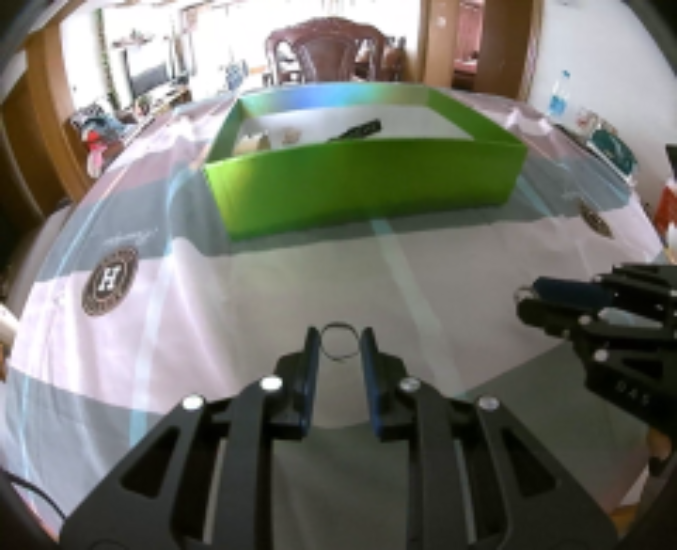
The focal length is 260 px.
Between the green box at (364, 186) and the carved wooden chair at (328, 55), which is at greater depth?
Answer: The carved wooden chair
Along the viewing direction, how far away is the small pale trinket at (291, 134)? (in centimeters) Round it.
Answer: Roughly 31 centimetres
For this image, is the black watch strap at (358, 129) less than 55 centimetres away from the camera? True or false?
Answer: True
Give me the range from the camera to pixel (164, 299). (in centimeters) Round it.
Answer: Roughly 17 centimetres
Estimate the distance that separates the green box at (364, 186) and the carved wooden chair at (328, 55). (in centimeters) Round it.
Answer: Roughly 92 centimetres
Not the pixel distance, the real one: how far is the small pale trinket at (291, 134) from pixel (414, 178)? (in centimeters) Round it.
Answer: Roughly 20 centimetres
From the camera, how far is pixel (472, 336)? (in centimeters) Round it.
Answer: Roughly 15 centimetres
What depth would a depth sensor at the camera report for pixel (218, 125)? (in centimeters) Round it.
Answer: Roughly 40 centimetres
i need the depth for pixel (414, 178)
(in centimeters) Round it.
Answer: Roughly 19 centimetres
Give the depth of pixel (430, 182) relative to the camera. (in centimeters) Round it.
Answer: Roughly 19 centimetres
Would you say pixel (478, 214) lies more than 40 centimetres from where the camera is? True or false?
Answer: False
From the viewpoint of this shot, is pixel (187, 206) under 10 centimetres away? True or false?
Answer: False
